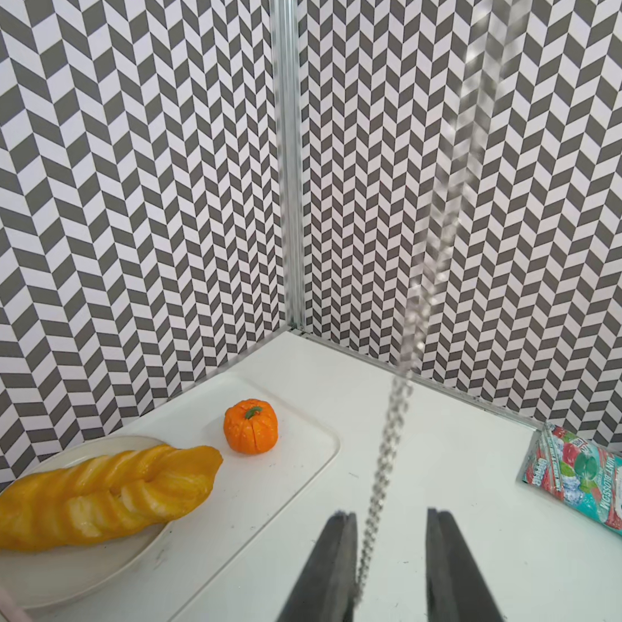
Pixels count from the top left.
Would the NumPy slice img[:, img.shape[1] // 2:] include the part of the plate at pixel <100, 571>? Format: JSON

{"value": "no"}

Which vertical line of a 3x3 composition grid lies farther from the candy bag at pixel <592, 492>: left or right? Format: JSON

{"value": "left"}

